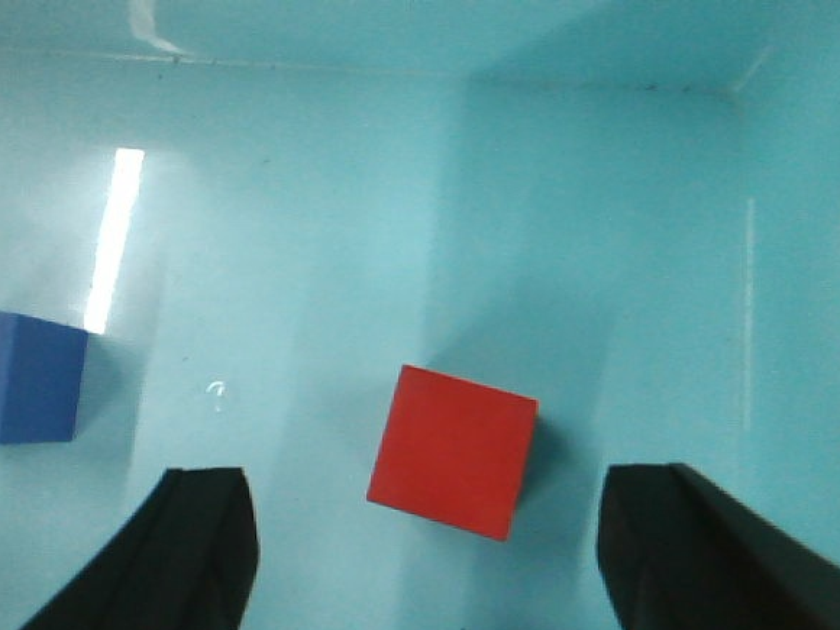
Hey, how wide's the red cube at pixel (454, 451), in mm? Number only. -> 35
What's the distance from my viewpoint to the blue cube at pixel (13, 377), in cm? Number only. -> 19.2
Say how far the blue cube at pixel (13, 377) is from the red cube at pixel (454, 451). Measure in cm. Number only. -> 11.8
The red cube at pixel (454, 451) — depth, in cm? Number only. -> 17.7
